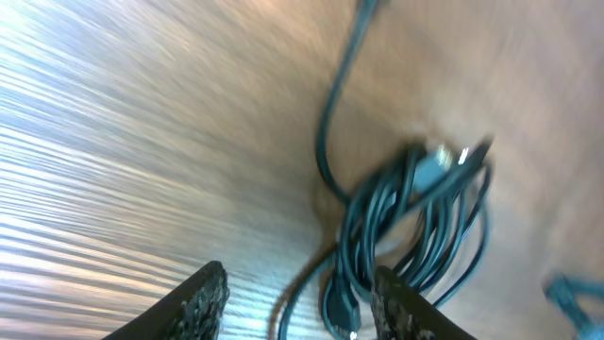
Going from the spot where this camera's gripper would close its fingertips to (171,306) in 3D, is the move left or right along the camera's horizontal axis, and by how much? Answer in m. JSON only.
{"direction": "left", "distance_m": 0.027}

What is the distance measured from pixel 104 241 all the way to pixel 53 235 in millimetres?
19

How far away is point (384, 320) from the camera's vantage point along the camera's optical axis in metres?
0.083

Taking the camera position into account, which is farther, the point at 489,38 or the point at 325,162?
the point at 489,38

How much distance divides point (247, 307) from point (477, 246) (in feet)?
0.705

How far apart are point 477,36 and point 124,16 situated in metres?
0.214

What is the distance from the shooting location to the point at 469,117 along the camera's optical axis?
228 millimetres

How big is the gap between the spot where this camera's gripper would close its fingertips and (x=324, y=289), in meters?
0.125

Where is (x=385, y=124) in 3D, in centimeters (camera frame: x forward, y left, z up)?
(19.5, -5.3, 3.0)

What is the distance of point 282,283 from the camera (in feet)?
0.634

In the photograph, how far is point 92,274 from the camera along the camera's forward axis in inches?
5.63

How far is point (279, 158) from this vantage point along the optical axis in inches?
6.67

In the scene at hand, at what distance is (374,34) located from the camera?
0.573ft

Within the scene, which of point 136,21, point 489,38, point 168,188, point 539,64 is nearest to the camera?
point 136,21

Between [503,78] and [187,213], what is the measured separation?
246 mm

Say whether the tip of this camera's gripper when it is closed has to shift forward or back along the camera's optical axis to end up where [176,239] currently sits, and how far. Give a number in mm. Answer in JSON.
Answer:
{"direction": "forward", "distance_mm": 61}

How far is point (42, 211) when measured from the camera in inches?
5.04

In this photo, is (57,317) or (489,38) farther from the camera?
(489,38)

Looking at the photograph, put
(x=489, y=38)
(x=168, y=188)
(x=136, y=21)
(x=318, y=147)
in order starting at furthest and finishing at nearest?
1. (x=489, y=38)
2. (x=318, y=147)
3. (x=168, y=188)
4. (x=136, y=21)

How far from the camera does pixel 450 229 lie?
0.232m

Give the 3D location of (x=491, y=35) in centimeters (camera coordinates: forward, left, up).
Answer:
(21.6, -13.4, 9.6)

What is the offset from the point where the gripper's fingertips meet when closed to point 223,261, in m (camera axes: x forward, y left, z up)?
(0.076, 0.044, -0.017)

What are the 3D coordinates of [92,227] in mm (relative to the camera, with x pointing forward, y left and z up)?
(138, 96, -26)

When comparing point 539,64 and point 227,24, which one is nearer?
point 227,24

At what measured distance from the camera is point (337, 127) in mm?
180

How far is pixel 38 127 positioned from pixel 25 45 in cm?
3.0

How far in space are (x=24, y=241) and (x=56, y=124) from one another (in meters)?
0.052
